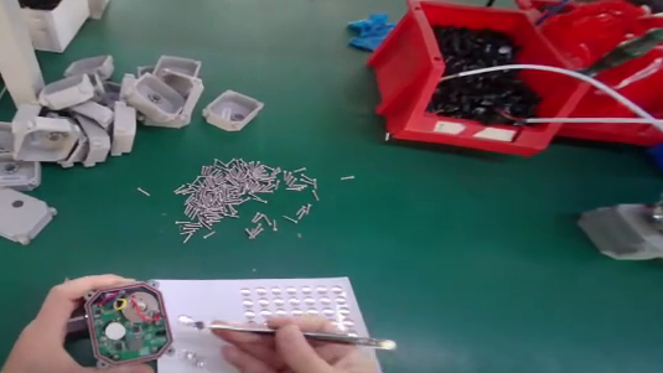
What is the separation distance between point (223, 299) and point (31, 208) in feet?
0.702

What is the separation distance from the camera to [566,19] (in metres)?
0.641

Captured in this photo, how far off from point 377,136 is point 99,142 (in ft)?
1.194

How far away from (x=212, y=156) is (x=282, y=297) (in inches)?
8.41

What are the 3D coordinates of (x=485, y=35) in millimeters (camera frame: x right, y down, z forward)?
(186, -271, 653)

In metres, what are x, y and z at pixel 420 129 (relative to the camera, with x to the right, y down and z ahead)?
(0.091, -0.090, 0.538)

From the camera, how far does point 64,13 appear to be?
1.383 ft

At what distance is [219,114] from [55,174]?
223 millimetres

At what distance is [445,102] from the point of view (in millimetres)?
565

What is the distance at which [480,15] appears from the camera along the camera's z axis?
654 millimetres

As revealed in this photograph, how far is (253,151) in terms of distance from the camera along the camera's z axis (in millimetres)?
479

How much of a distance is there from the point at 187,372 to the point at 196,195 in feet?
0.698

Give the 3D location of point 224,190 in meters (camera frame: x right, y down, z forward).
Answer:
(-0.108, 0.007, 0.420)

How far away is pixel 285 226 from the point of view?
428mm

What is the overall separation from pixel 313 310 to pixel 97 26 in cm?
63.7

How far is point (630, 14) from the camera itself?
66.3cm

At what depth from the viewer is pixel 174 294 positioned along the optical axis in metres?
0.334

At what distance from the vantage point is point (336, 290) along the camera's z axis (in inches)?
15.91
